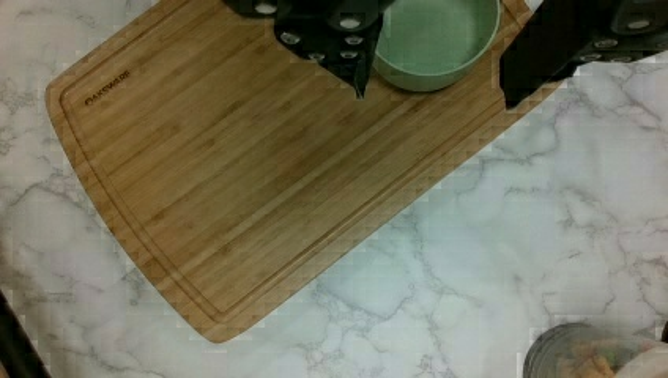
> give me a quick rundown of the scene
A wooden cutting board lies at an angle on a white marble-patterned surface, with a green bowl near its top edge. Two dark gripper fingers reach in from the top, and a round container with something orange inside is partly visible at the bottom right.
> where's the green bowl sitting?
The green bowl is on the wooden cutting board.
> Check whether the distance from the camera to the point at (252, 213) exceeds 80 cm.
no
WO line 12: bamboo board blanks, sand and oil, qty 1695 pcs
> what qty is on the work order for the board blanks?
The work order calls for 1695 pcs.
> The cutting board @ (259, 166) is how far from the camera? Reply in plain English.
Estimated at 42.8 cm.
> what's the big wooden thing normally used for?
Chopping and preparing food
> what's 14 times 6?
84
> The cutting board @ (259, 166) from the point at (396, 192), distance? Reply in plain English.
Close to 12.3 cm.
